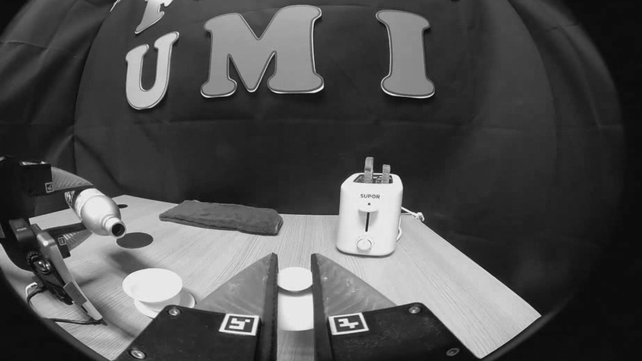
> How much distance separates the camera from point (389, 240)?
410 millimetres
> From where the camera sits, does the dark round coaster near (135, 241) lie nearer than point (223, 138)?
yes
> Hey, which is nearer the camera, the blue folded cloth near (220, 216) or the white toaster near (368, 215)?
the white toaster
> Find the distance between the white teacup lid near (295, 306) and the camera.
102 millimetres
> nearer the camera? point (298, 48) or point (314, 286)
point (314, 286)
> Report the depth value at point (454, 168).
617 millimetres
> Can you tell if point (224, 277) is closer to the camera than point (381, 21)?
yes
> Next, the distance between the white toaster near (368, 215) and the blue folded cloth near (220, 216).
411 millimetres
